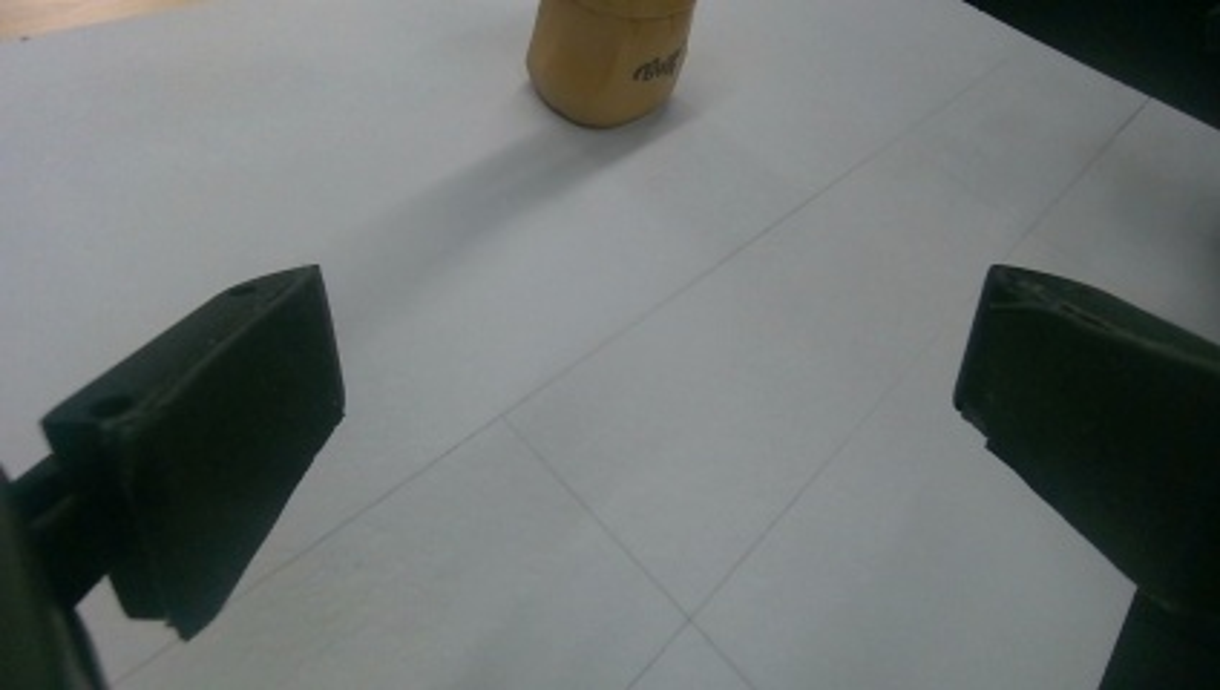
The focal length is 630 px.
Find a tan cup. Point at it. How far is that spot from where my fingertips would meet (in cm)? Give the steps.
Where the fingertips would meet: at (637, 318), depth: about 10.8 cm
Tan cup: at (608, 47), depth: about 29.5 cm
Forward = object depth - fingertip depth = 29.5 - 10.8 = 18.7 cm
Right of the fingertips: about -0.5 cm
Down from the fingertips: about -13.7 cm
Straight-line distance = sqrt(forward^2 + right^2 + down^2) = sqrt(18.7^2 + (-0.5)^2 + (-13.7)^2) = 23.2 cm
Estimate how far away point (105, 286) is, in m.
0.226
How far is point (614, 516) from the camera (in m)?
0.210
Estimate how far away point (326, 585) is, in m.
0.182
